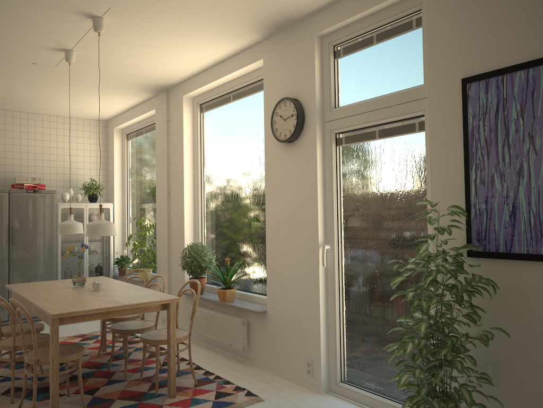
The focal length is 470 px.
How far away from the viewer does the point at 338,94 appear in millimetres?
3604

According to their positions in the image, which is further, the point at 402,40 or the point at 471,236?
the point at 402,40

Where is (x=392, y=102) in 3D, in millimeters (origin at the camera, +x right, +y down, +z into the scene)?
(809, -654, 3153)

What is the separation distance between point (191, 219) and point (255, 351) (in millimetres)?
1824

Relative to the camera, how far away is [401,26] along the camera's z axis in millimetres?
3144

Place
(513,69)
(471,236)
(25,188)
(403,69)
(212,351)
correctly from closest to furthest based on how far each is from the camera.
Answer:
(513,69), (471,236), (403,69), (212,351), (25,188)

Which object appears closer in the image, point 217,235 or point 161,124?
point 217,235

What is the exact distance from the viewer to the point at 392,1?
122 inches

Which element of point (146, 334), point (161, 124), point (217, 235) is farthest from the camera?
point (161, 124)

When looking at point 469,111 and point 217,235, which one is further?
point 217,235

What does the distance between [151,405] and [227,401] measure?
55 cm

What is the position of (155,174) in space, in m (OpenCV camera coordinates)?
(-1.59, -0.36, 6.44)

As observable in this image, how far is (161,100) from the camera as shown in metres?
5.86

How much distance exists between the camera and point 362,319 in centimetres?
339

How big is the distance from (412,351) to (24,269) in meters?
5.21

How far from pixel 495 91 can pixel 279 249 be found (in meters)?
2.10

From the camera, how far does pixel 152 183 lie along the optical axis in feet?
21.3

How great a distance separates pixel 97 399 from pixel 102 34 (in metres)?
2.91

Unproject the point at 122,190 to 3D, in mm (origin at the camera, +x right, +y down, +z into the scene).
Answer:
(-2311, -156, 7306)

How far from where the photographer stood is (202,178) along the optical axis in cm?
539

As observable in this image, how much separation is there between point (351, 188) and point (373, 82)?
774mm

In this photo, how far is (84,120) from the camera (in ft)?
23.7

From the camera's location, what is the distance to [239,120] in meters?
4.79
